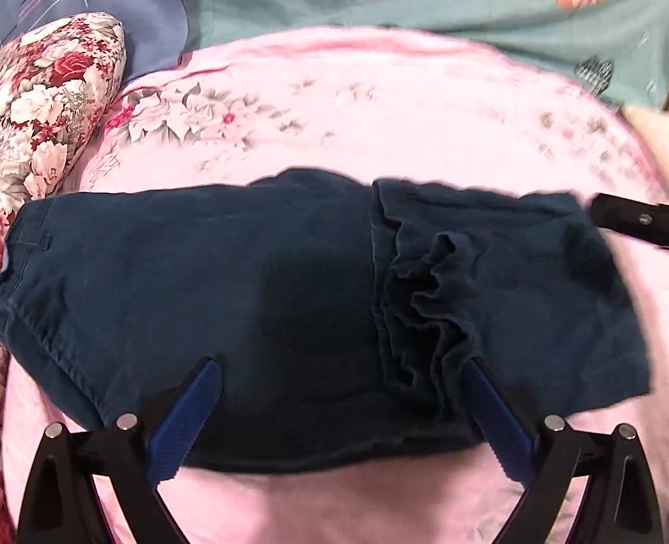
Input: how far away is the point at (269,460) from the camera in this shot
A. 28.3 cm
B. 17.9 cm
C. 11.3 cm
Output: C.
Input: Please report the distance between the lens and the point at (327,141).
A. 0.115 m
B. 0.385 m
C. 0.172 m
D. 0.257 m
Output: D.
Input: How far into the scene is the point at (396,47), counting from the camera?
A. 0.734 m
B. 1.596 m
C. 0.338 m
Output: C.
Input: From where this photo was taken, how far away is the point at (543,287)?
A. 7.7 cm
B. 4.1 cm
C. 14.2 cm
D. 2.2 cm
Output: C.
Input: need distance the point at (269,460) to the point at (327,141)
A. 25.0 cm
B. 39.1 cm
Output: A.
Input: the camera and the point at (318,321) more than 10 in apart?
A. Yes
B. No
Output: B.
